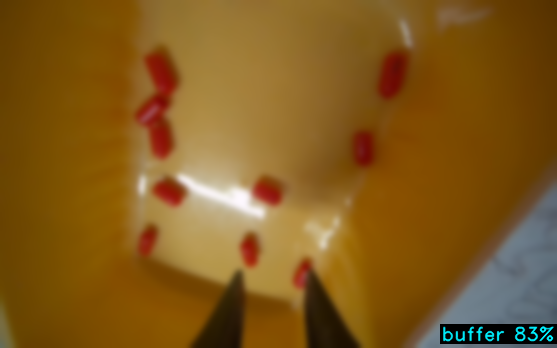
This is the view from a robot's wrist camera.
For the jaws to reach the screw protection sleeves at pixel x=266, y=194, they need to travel 0.2 inches left, 0.8 inches up and 1.6 inches forward.
